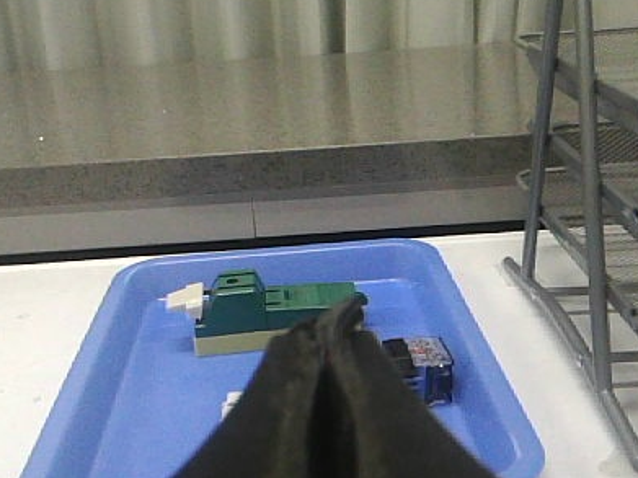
distance camera the point at (97, 426)
I need it in inches.
Answer:
18.8 inches
distance camera the point at (217, 54)
I need it in inches.
Answer:
49.3 inches
distance camera the point at (503, 377)
I need it in inches.
Answer:
18.3 inches
